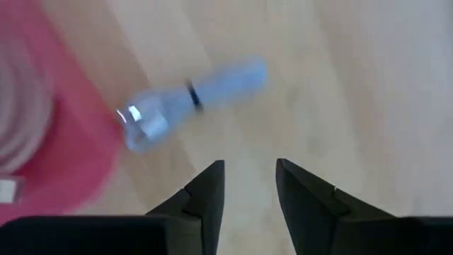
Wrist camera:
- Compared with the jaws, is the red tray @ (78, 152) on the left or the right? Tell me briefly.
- Left.
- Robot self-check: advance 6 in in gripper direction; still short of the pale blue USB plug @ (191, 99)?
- No
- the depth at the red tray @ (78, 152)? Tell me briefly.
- Somewhere near 6.4 in.
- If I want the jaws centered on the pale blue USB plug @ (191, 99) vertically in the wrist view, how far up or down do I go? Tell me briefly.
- Go 0.6 in up.
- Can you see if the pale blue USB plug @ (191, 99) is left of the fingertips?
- Yes
